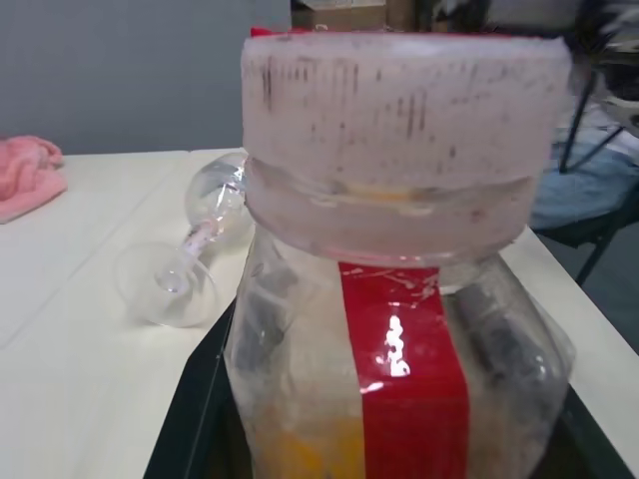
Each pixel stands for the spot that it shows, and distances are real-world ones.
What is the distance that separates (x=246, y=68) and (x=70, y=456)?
224 mm

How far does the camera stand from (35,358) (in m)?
0.256

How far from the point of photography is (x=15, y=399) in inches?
9.03

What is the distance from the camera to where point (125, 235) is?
0.396 metres

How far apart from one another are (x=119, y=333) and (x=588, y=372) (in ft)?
0.989

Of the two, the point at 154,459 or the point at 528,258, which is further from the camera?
the point at 528,258

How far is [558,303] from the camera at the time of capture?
28.6cm

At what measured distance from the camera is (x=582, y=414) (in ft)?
0.211

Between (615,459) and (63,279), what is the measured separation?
37.9cm

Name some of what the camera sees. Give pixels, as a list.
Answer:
- wine glass (195, 249)

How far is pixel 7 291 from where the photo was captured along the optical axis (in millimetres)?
321

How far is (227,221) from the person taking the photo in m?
0.338

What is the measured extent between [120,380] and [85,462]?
1.99 inches

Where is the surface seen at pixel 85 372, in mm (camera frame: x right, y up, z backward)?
(-146, -81, -243)

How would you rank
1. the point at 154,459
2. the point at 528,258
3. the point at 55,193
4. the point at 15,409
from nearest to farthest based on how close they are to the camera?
the point at 154,459, the point at 15,409, the point at 528,258, the point at 55,193

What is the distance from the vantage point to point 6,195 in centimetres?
47.1

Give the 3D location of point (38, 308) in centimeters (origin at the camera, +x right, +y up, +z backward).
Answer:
(-21.7, -5.1, -30.0)

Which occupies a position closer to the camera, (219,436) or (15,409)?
(219,436)
